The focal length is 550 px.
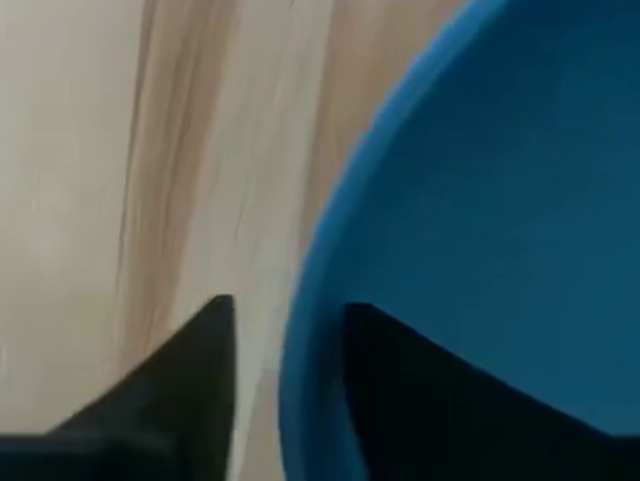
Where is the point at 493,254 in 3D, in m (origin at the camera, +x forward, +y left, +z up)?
(0.146, -0.043, -0.003)

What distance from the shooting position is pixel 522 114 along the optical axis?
134 millimetres

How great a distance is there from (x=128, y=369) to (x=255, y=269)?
0.167 feet

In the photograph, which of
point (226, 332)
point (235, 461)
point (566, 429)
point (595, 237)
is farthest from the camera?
point (235, 461)

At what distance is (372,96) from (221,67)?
38 millimetres

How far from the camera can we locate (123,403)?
0.202ft

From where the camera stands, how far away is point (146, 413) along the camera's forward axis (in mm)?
60

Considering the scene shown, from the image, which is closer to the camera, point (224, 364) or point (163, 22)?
point (224, 364)

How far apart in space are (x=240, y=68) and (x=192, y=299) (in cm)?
6.4

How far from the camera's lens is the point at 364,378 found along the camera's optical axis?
0.091m

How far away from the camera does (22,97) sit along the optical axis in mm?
132

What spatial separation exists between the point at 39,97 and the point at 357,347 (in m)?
0.103

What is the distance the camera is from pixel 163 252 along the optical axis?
147 millimetres

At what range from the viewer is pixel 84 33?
12.8 centimetres

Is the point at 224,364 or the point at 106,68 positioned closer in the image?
the point at 224,364

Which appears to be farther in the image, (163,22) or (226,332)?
(163,22)

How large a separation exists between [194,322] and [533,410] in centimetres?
5.1

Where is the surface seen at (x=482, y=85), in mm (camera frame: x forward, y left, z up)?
(129, -36, 35)

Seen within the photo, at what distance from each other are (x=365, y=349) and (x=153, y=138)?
81 mm

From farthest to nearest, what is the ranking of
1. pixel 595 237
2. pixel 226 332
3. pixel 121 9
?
pixel 595 237, pixel 121 9, pixel 226 332

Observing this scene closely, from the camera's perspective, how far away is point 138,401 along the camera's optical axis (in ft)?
0.204

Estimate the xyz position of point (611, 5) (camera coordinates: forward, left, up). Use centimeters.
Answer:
(12.6, -6.2, 5.0)

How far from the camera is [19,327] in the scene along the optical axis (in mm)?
154
